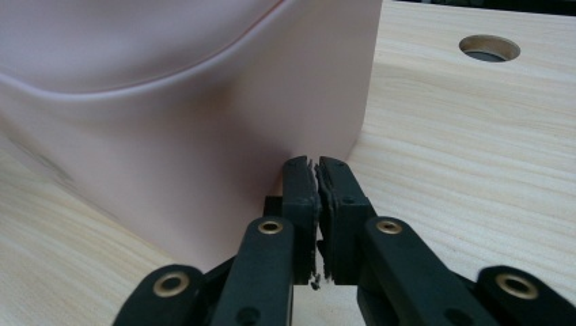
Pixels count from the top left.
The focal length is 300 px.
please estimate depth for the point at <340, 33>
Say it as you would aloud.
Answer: Ten centimetres.
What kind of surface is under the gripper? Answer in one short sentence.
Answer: It is a light surface with a wood grain pattern.
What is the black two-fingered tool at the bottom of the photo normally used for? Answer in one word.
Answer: Gripping
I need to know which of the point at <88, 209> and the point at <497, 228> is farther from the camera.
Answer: The point at <88, 209>.
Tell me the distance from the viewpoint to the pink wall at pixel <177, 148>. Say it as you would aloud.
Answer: Seven centimetres.
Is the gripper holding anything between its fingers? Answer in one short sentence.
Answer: No, its fingers are closed together with no object visible between them.
